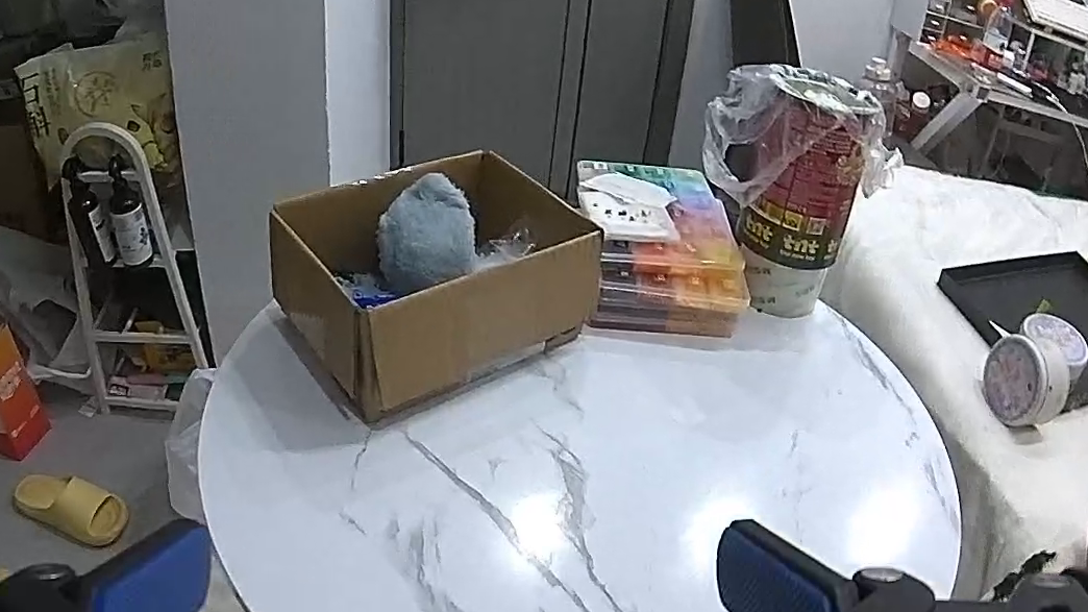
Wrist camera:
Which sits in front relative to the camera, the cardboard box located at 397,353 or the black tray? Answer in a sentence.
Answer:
The cardboard box is closest.
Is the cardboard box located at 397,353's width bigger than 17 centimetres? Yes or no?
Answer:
yes
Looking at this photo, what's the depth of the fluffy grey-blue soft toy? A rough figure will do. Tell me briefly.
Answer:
Close to 58 centimetres.
